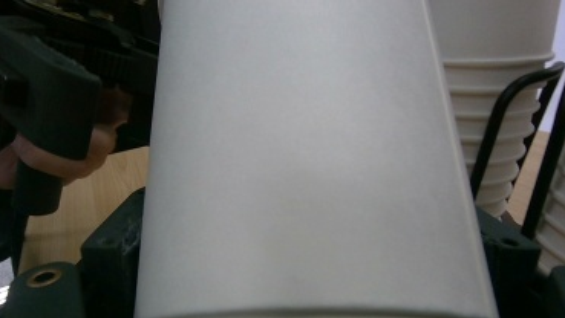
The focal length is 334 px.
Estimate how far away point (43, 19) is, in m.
0.134
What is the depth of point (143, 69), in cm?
15.7
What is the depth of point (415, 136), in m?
0.065
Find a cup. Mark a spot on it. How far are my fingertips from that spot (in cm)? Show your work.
Where the fingertips would meet: at (287, 202), depth: about 11.2 cm
Cup: at (305, 167), depth: about 6.0 cm
Forward = object depth - fingertip depth = 6.0 - 11.2 = -5.2 cm
Right of the fingertips: about -0.1 cm
Down from the fingertips: about -0.9 cm
Total distance = sqrt(forward^2 + right^2 + down^2) = sqrt((-5.2)^2 + (-0.1)^2 + (-0.9)^2) = 5.3 cm
